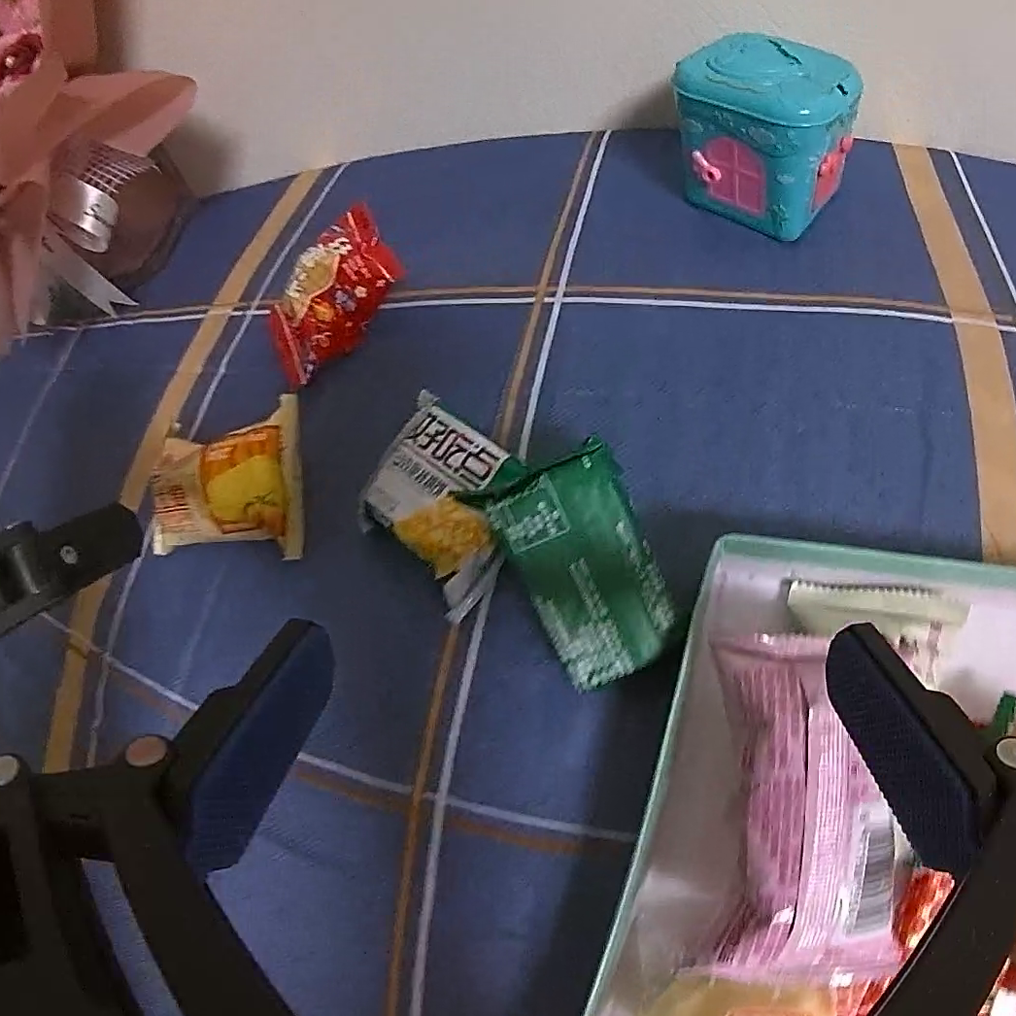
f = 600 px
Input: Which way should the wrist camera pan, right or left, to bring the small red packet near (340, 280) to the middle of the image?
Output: left
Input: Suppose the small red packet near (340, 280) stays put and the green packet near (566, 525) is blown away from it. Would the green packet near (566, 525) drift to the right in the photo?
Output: yes
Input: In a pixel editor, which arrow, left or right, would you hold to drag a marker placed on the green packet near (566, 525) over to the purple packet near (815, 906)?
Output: right
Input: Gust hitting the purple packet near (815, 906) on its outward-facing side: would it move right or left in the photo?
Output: left
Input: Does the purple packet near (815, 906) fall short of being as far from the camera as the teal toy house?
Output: yes
